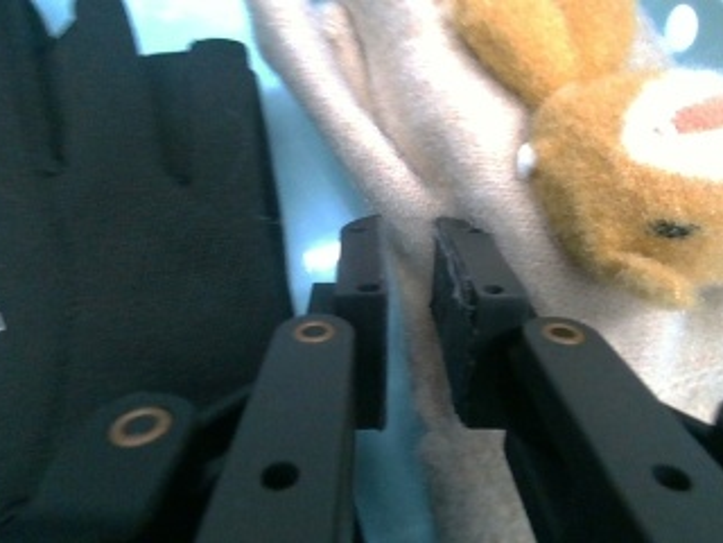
Estimate, in the real 3D scene, the distance from pixel 141,326 to pixel 425,514. Measure in centimetres.
8.0 cm.
how far is it pixel 441,204 to pixel 21,444
Measure in centimetres.
9.4 cm.
Check whether the distance from the camera to the black fabric glove at 91,238 is below 16 cm. Write 1 for yes and 0 for no.
1
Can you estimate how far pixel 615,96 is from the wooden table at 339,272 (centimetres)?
I don't see any wooden table in this image.
Is there a tan plush toy in view? Write 1 for yes and 0 for no.
1
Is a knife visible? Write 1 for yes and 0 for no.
0
